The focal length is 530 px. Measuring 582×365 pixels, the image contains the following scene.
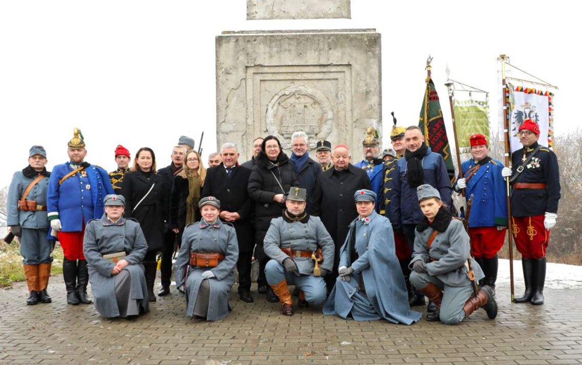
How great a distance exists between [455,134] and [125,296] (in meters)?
3.99

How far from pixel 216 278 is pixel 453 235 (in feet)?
7.67

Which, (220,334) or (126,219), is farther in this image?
(126,219)

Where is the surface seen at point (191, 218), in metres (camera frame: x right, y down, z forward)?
(-1.19, 0.43, 6.34)

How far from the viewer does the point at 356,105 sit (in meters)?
7.72

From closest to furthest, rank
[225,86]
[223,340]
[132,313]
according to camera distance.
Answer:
[223,340]
[132,313]
[225,86]

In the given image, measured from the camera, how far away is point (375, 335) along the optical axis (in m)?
4.54

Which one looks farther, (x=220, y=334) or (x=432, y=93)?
(x=432, y=93)

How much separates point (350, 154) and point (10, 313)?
474 centimetres

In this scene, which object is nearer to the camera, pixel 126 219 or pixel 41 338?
pixel 41 338

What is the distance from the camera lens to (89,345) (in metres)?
4.32

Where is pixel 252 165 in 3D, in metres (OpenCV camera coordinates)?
(-0.47, -0.21, 6.55)

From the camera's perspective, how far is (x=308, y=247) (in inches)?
219

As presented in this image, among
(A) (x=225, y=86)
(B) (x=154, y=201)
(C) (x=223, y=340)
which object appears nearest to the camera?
(C) (x=223, y=340)

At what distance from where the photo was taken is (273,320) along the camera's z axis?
5.15 m

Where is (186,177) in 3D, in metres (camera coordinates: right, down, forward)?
(-1.26, -0.06, 6.41)

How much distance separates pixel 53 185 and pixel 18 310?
145cm

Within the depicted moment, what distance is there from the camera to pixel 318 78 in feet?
25.5

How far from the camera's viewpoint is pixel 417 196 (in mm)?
5348

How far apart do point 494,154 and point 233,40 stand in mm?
27262

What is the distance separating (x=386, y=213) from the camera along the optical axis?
229 inches

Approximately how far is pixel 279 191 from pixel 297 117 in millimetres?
2071

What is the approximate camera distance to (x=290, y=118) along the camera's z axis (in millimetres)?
7770
